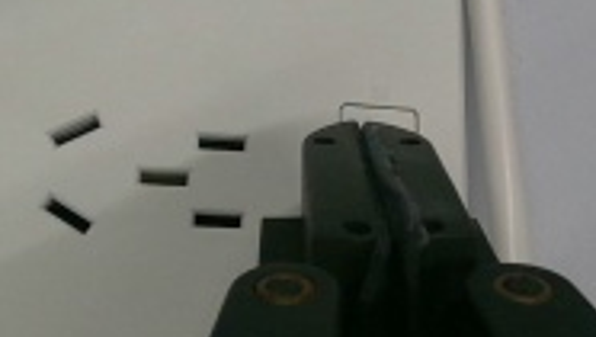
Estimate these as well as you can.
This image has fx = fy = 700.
Find a socket and give the pixel. Answer: (x=136, y=178)
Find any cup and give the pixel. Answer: Not visible
